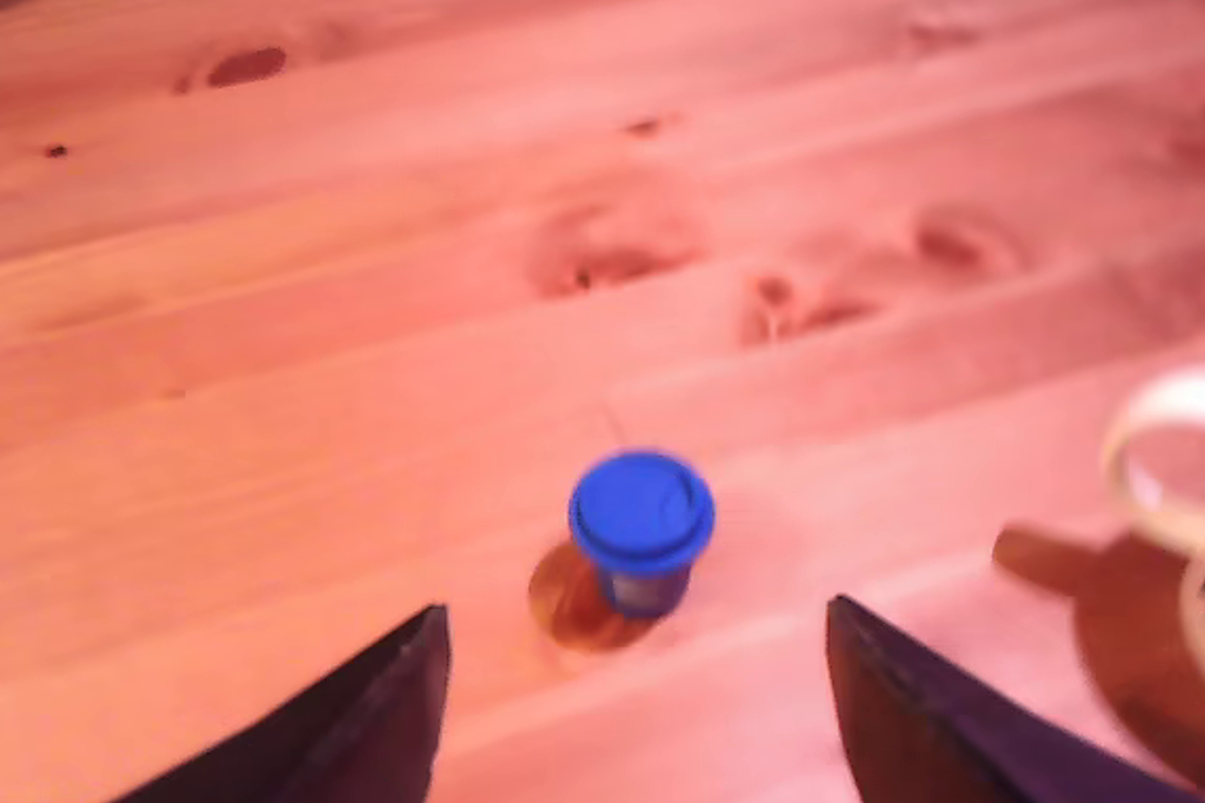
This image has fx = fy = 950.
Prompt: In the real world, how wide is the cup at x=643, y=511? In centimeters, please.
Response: 3.4 cm or so.

